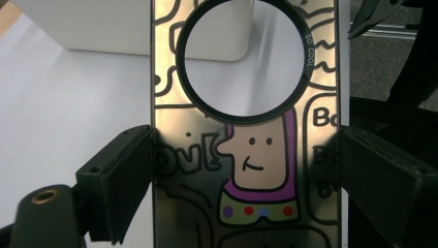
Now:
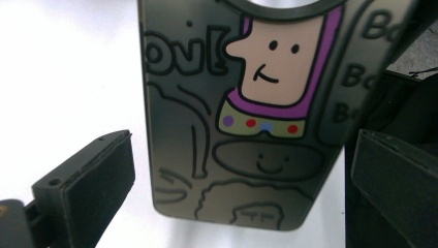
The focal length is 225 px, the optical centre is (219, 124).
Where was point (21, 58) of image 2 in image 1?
[98, 108]
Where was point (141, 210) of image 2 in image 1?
hidden
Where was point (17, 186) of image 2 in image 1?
hidden
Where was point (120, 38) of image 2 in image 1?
hidden
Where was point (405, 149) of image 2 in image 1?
on the gripper
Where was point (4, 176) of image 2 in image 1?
hidden
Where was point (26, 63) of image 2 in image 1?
[101, 112]
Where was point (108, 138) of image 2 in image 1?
on the gripper
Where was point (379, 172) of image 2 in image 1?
on the gripper
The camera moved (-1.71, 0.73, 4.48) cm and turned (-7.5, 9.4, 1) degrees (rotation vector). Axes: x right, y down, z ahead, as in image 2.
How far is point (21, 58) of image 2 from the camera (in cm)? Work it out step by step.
Same point in image 1: (98, 108)
Lens distortion: small
With the camera's turn undone = (98, 108) rotated by (7.5, -9.4, -1) degrees = (42, 77)
Parallax in x = 42 - 21 = 21 px
Pixels from centre = 42 - 219 = -177 px
Depth = (focal length × move right - pixels from centre × move ahead) / parallax = (225 × (-1.71) - (-177) × 4.48) / 21 = (-384.75 - (-792.96)) / 21 = 408.21 / 21 = 19.4 cm
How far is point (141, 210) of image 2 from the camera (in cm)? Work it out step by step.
Same point in image 1: hidden, so can't triangulate
Depth ≈ 15.4 cm
